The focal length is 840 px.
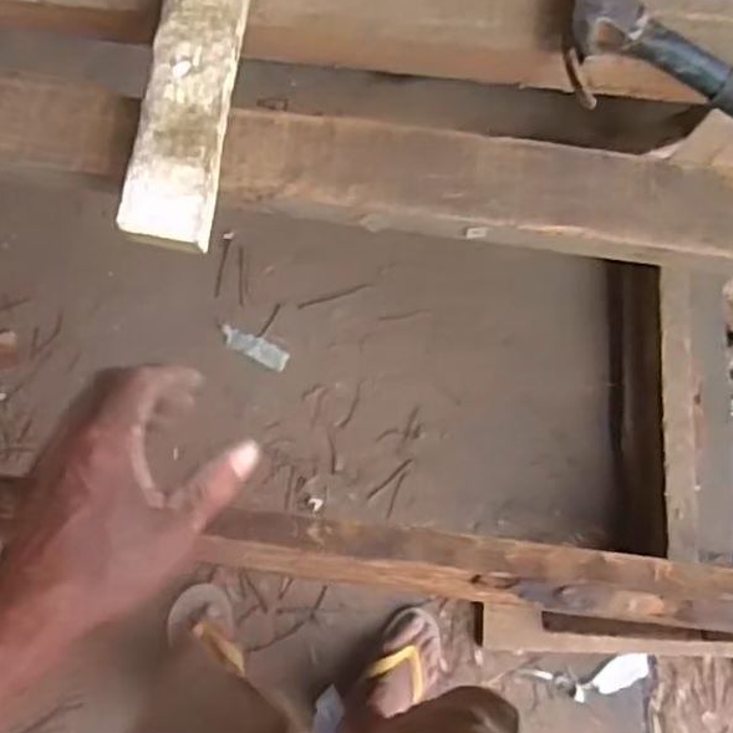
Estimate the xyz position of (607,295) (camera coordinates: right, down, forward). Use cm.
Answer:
(39.0, -10.9, 136.8)

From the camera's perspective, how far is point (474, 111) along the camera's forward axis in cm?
136.0

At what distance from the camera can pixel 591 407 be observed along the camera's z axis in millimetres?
1330

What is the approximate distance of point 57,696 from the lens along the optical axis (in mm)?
1213

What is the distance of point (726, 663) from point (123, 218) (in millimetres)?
1215

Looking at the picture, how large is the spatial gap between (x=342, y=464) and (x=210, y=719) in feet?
2.141

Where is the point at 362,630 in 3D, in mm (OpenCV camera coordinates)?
(-5, 399, 1230)

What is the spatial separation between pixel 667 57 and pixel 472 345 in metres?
0.826

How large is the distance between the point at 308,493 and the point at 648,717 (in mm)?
641

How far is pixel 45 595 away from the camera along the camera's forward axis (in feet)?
1.248

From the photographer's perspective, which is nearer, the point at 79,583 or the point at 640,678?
the point at 79,583

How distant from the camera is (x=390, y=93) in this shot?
4.574ft

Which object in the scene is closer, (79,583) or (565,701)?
(79,583)

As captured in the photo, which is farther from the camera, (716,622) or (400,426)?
(400,426)

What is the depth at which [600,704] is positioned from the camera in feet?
4.050

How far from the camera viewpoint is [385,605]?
1250mm

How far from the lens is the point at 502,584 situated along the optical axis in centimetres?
47.6

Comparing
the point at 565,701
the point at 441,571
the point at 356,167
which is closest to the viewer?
the point at 441,571

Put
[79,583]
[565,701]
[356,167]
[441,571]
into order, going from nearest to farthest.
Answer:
[79,583] < [441,571] < [356,167] < [565,701]

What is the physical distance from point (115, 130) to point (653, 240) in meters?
0.339

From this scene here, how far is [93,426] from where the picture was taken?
411 millimetres

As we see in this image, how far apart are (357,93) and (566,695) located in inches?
39.52

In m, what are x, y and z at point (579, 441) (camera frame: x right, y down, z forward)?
(0.334, 0.121, 1.306)
